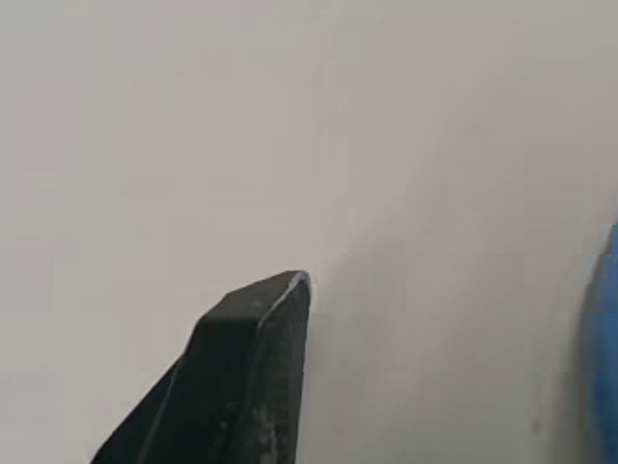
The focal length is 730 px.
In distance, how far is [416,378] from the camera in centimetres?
12.1

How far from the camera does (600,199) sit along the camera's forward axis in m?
0.13

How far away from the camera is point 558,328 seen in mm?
121

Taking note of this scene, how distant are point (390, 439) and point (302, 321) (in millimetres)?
31

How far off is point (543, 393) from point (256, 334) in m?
0.06

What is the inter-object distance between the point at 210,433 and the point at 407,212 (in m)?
0.08

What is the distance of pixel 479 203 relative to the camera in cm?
13.9

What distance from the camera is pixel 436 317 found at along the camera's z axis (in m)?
0.13

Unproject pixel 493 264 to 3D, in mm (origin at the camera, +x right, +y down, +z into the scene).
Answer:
(34, 6, 131)

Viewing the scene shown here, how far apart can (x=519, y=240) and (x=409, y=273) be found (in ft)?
0.07

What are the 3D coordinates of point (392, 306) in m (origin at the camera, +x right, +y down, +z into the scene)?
(0.015, 0.013, 0.130)

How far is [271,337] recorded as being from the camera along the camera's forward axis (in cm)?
7.9

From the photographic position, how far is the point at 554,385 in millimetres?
116

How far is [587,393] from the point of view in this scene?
0.375 feet

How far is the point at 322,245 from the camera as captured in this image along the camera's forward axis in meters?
0.14

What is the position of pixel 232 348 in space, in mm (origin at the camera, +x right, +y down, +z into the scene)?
(-7, 12, 74)
